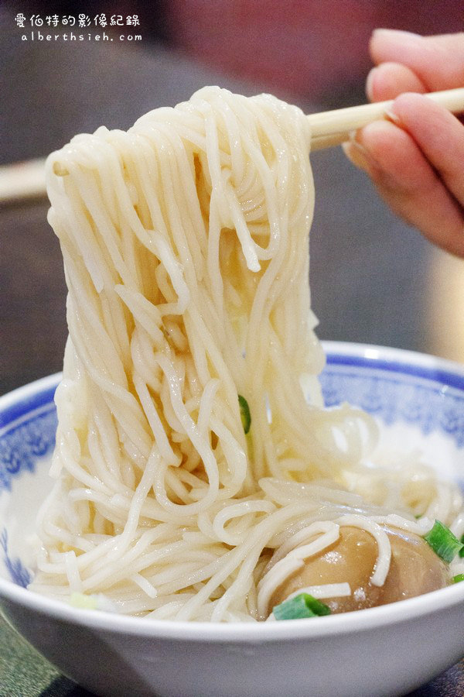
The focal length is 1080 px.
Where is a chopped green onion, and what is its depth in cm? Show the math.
Pixel: (300, 608)
Opposite edges: (272, 610), (326, 606)
Size in the image = √((326 − 272)² + (610 − 606)²) = 54 px
True size ≈ 1.4 cm
Depth = focal length × true size / size in the image = 1080 × 1.4 / 54 = 28.0 cm
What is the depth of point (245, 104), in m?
0.318
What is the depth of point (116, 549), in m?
0.307
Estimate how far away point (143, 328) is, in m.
0.314
